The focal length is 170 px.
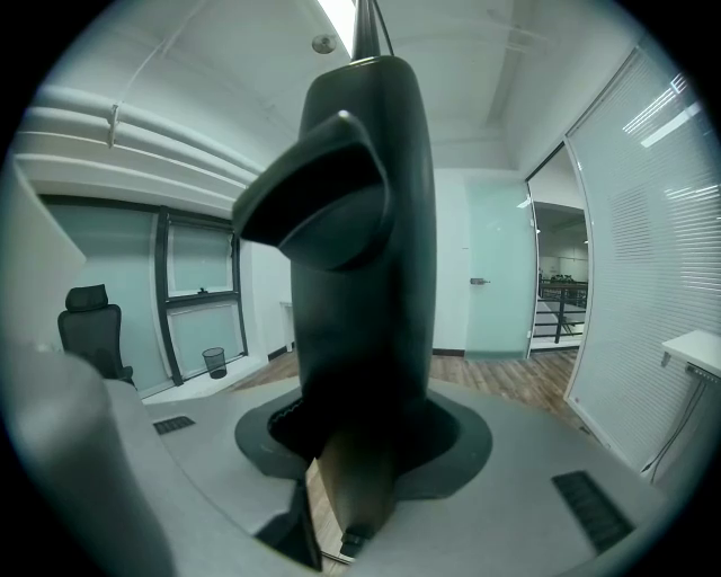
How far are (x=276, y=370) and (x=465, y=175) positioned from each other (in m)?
3.472

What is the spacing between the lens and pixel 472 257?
1885mm

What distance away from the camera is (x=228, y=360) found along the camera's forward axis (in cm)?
174.4

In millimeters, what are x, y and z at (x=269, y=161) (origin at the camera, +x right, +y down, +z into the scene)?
(-1207, -1668, 1752)

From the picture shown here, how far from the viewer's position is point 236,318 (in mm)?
1889

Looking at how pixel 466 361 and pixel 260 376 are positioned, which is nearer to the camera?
pixel 260 376

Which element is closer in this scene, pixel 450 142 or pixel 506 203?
pixel 506 203

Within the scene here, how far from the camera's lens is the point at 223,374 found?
143.0 centimetres

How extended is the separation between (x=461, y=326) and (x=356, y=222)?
7.833 ft

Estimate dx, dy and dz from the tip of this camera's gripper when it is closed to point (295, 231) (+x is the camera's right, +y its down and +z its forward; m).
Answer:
(-0.013, -0.071, -0.058)

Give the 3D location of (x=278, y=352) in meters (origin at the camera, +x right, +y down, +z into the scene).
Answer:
(-1.183, 0.888, 2.192)

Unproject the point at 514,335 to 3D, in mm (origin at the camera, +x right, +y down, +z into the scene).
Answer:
(1971, 595, 1741)

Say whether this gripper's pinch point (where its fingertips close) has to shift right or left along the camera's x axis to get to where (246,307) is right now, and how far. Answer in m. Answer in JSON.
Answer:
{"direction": "left", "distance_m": 1.428}

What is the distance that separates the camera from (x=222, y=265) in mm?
1722

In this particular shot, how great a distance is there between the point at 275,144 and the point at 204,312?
7.652ft

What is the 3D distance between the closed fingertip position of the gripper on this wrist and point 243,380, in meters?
2.165

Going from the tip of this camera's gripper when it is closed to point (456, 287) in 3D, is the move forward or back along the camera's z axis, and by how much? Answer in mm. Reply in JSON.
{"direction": "forward", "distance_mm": 1880}

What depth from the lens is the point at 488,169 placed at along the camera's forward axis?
5.531 feet

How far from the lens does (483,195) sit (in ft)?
5.739

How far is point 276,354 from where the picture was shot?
2142 mm

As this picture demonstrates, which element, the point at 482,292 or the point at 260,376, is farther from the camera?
the point at 482,292

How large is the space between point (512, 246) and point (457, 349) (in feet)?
4.955

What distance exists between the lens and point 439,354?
2.137 metres

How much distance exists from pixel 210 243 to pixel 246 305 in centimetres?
85.9

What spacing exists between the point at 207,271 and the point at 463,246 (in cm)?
307.0
